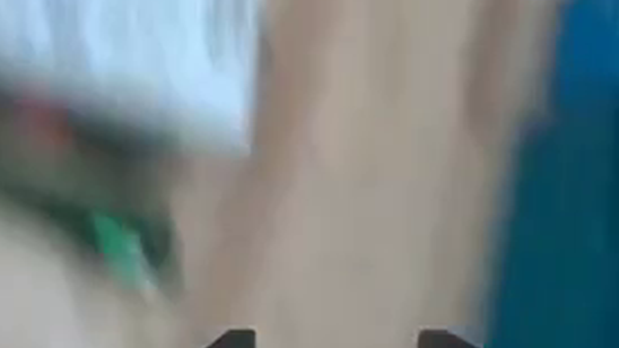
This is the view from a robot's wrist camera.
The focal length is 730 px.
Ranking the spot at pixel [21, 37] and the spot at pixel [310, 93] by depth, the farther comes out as the spot at pixel [310, 93].
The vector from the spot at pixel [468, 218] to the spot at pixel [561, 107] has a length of 8.4 cm.
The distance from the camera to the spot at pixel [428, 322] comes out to 39.3 cm.
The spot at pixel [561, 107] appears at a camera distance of 43.6 cm.
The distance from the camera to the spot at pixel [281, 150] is 35.5 cm.
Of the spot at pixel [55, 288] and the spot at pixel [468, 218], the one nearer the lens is the spot at pixel [55, 288].
